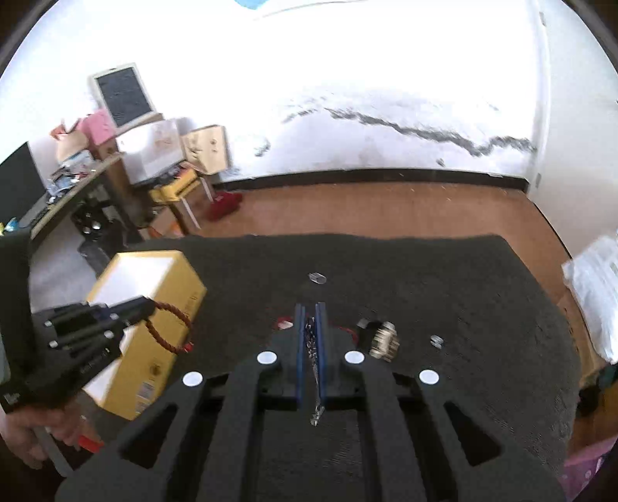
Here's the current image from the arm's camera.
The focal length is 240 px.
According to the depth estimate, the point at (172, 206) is 132.3 cm from the camera.
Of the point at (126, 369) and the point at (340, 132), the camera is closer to the point at (126, 369).
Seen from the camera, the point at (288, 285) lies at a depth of 41.9 cm.
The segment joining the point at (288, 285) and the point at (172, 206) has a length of 128.1 cm.
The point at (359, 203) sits 139.3 cm from the camera.
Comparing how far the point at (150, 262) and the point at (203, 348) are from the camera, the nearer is the point at (203, 348).
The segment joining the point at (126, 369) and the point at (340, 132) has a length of 154.3 cm.
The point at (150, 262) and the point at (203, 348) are 23.1 cm apart.
